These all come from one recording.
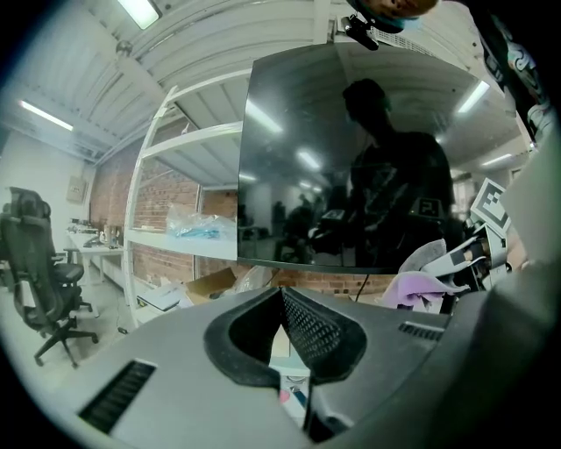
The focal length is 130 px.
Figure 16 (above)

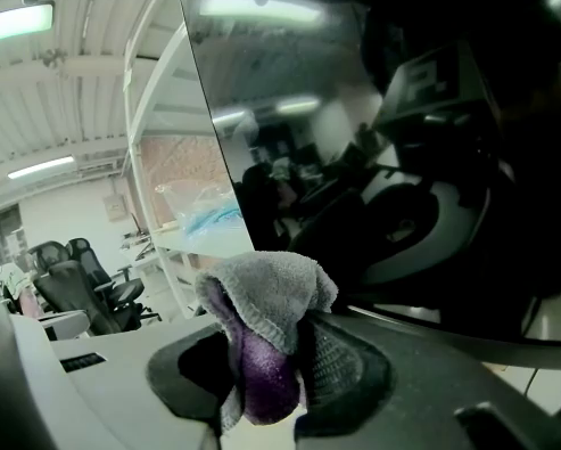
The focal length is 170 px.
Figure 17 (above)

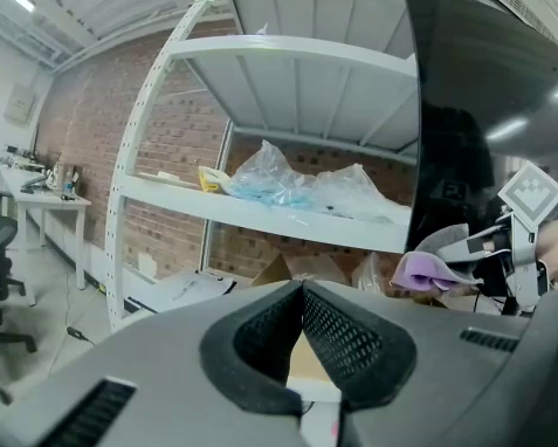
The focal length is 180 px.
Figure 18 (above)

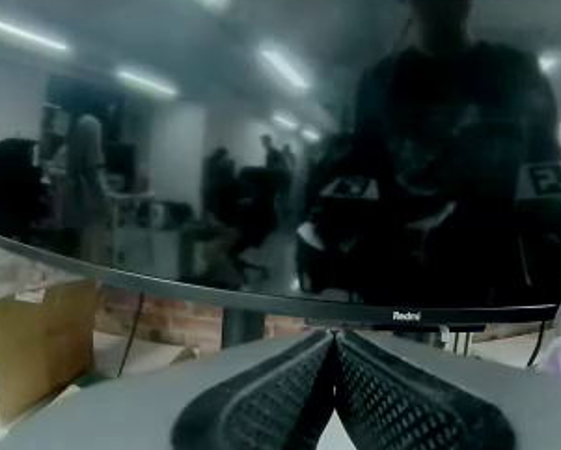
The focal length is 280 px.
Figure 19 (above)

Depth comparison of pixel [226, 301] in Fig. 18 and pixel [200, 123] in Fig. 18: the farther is pixel [200, 123] in Fig. 18.
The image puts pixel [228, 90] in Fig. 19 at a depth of 8.7 inches.
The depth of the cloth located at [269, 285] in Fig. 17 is 3.1 inches.
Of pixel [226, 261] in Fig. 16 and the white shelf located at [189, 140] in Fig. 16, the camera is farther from pixel [226, 261] in Fig. 16.
